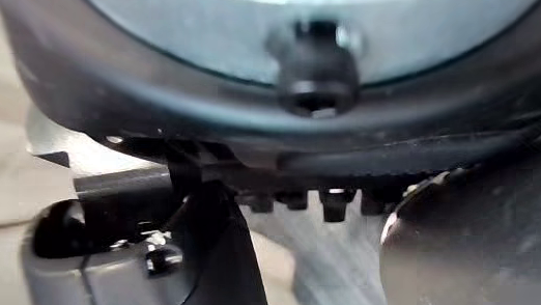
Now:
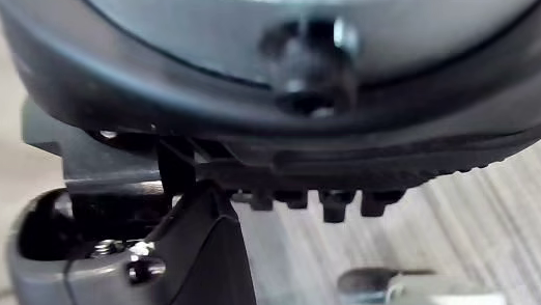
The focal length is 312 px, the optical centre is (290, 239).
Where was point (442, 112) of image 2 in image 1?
on the gripper
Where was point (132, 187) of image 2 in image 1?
moved
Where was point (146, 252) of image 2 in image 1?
moved
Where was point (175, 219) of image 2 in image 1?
on the gripper
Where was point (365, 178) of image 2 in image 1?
on the gripper
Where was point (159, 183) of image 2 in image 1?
moved
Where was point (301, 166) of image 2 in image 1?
on the gripper
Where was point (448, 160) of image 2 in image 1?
on the gripper
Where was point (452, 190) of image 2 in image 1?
hidden
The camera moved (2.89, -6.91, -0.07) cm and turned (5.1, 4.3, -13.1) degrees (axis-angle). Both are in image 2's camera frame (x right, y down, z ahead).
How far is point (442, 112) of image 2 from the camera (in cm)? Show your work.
Same point in image 1: it moves with the camera, so can't triangulate
Estimated depth ≈ 5.3 cm
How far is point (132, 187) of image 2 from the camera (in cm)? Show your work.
Same point in image 1: it moved, so can't triangulate
Estimated depth ≈ 6.1 cm
